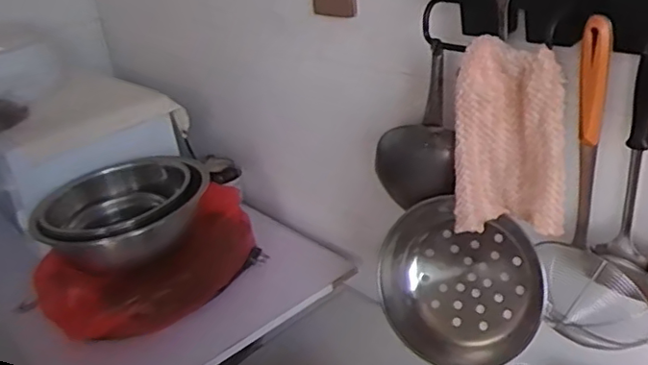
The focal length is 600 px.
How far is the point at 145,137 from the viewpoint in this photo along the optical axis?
1251 millimetres

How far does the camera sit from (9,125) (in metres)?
1.206

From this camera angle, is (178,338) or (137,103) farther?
(137,103)

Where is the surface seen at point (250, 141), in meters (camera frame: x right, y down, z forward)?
(-0.170, -0.094, 1.379)

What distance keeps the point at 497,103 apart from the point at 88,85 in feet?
3.038

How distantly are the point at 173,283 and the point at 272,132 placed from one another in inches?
18.78

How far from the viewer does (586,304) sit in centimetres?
71.6

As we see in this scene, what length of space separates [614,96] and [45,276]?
913 millimetres

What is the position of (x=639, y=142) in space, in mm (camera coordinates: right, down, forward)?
(317, -40, 599)

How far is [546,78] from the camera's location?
611 millimetres

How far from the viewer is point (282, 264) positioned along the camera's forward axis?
1185 mm

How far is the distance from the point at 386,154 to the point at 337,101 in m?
0.495

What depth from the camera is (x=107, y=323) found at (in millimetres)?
965

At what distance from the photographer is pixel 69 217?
44.26 inches

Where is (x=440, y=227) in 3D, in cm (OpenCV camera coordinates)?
(16.1, 6.2, 82.3)

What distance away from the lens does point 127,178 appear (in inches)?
45.53

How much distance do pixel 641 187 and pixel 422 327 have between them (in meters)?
0.309

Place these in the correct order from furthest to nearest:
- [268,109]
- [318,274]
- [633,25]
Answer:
[268,109] > [318,274] > [633,25]

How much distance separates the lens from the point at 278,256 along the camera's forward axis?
1.194m

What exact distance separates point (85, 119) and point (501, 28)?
85.6 cm

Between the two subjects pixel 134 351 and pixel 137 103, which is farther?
pixel 137 103

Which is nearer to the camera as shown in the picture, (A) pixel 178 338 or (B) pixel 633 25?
(B) pixel 633 25

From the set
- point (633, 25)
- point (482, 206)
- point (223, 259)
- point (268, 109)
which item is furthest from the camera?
point (268, 109)
